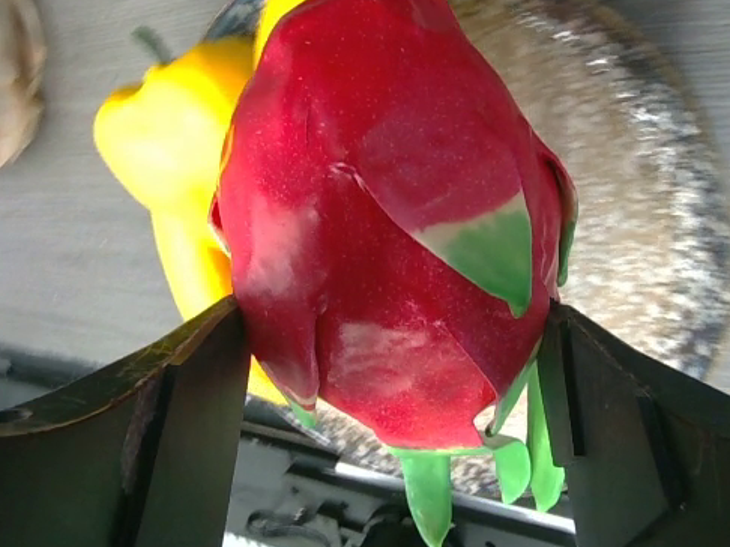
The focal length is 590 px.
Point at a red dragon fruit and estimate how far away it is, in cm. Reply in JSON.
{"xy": [392, 211], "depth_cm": 11.4}
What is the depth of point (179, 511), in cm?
9.5
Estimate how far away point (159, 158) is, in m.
0.232
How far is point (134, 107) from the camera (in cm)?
22.5
